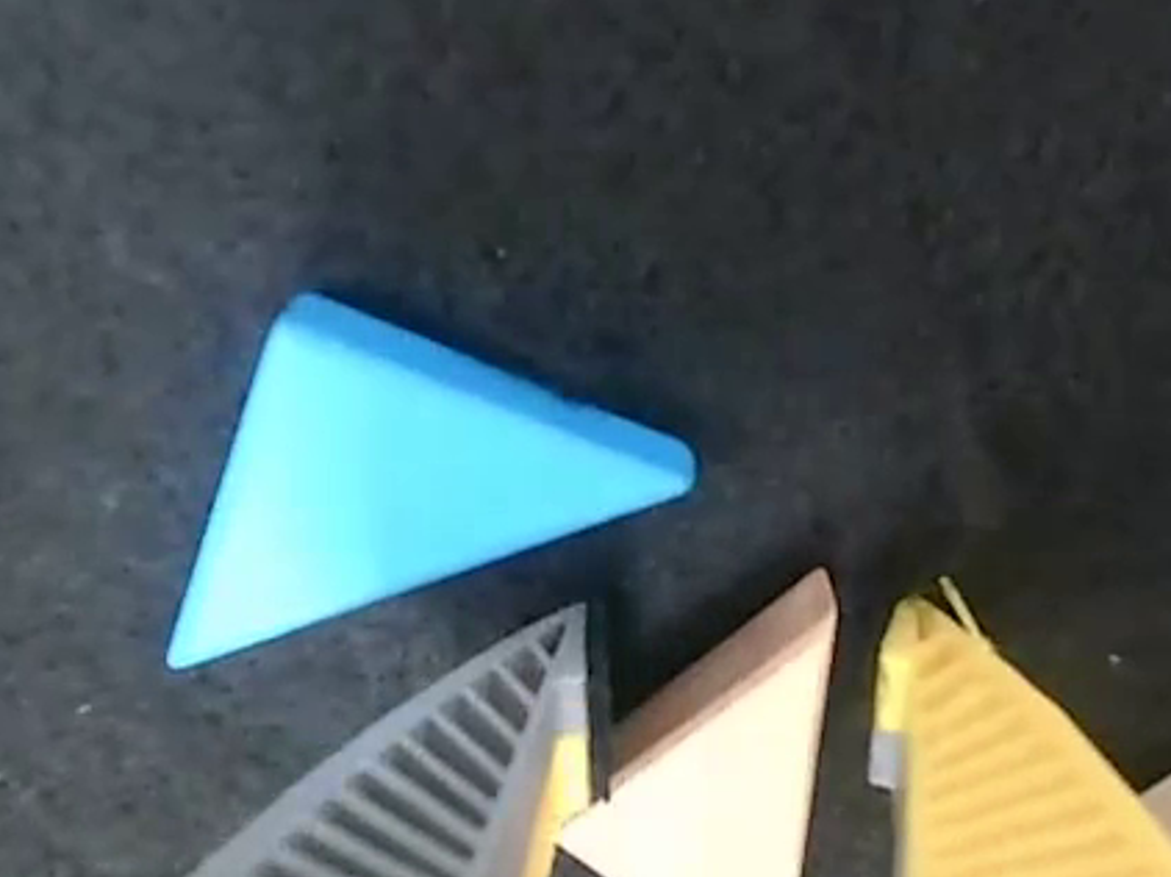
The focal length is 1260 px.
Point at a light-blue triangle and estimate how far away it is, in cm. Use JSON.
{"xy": [375, 481], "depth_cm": 10.7}
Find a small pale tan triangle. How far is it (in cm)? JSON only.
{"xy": [711, 809], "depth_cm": 12.5}
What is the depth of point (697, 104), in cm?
9.8
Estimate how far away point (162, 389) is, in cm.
10.8
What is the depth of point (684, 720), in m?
0.121
